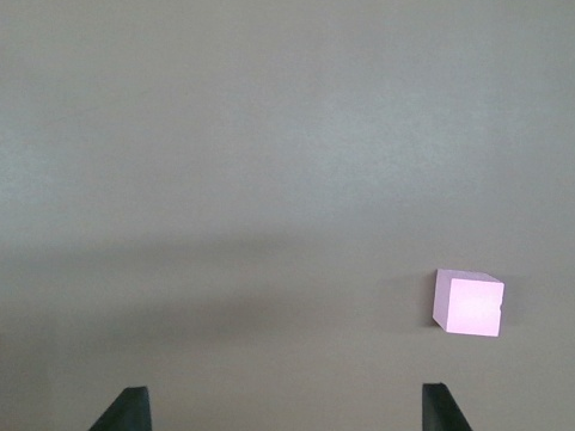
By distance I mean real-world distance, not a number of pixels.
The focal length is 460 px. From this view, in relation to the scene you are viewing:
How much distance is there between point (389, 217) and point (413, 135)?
0.103m

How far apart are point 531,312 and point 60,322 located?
1.916 ft

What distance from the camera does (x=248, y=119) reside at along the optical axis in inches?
21.91

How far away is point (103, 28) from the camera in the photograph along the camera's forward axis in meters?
0.557

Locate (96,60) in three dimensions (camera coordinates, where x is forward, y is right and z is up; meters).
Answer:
(0.560, -0.224, 0.183)

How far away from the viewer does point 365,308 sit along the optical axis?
22.23 inches

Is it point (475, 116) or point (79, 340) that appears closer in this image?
point (475, 116)

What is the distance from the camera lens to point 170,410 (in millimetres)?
583

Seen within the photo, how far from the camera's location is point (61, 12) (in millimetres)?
559

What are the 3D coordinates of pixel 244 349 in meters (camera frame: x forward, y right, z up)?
(0.574, -0.053, -0.166)

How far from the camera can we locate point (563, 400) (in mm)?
561

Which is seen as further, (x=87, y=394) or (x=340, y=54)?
(x=87, y=394)

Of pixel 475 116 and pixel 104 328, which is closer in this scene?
pixel 475 116

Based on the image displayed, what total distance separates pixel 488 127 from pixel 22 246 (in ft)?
1.910

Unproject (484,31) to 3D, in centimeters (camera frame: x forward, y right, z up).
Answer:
(53.6, 23.5, 21.9)

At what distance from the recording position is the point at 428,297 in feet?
1.839

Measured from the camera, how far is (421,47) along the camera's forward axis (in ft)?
1.773

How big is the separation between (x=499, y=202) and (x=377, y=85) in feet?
0.674

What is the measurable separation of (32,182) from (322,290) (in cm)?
37.2

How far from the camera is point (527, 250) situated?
1.806ft

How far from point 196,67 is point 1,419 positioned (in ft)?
1.638
